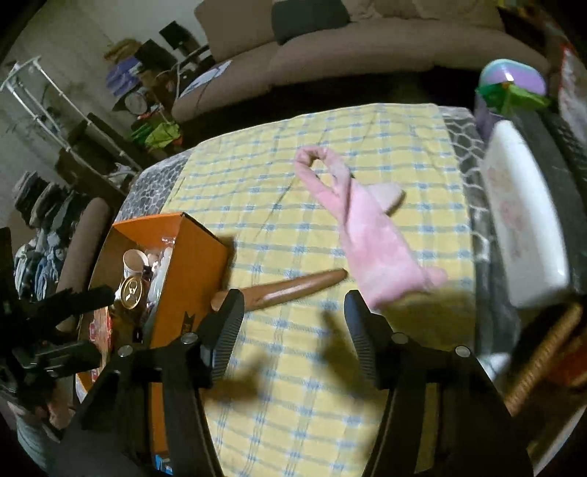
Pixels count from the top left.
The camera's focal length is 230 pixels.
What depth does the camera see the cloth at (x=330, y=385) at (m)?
about 0.179 m

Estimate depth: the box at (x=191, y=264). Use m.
about 0.232 m

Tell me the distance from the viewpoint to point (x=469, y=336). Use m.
about 0.145 m

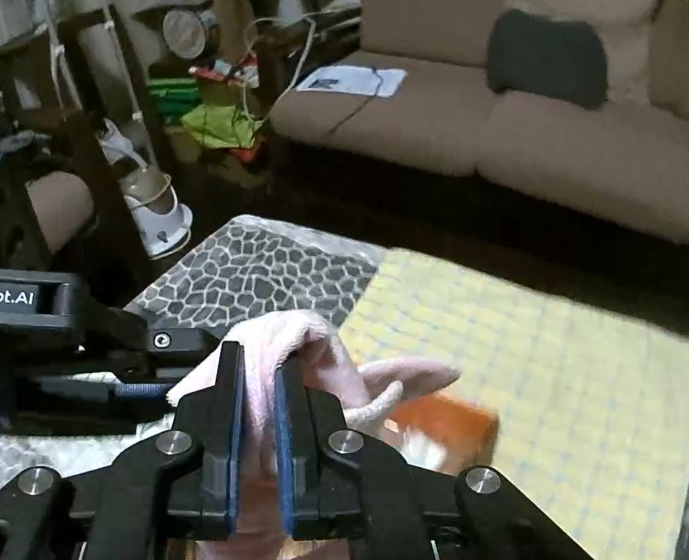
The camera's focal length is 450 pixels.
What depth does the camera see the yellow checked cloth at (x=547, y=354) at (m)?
about 0.558 m

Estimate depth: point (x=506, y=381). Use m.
about 0.538 m

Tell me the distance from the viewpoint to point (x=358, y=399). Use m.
about 0.136 m

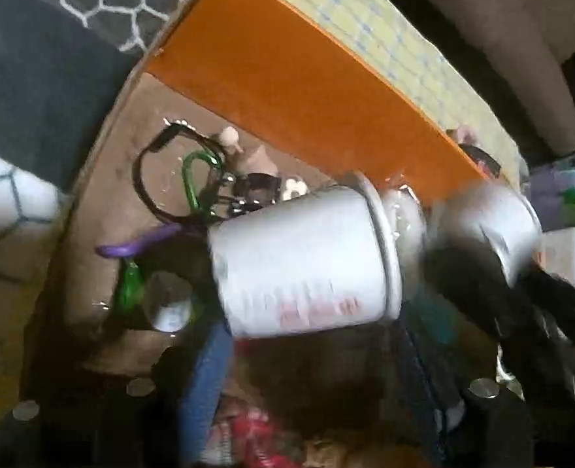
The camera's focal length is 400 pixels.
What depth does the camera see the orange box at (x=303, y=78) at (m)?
about 0.204 m

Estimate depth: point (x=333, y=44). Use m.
about 0.182 m

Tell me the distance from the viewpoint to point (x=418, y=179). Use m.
about 0.269 m

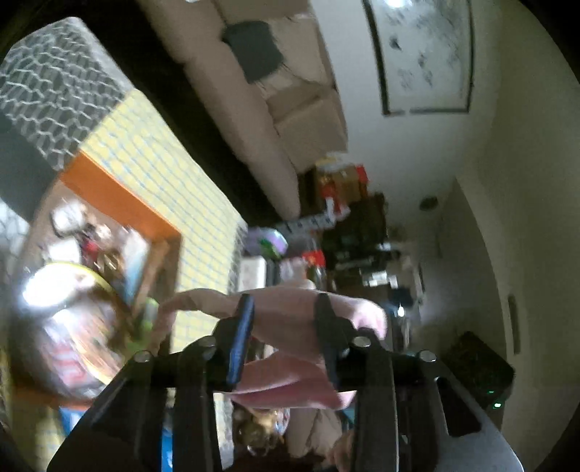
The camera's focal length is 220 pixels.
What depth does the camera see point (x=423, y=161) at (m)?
about 2.044 m

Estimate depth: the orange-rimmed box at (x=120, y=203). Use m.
about 0.270 m

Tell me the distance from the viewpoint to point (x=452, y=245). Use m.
about 2.750 m

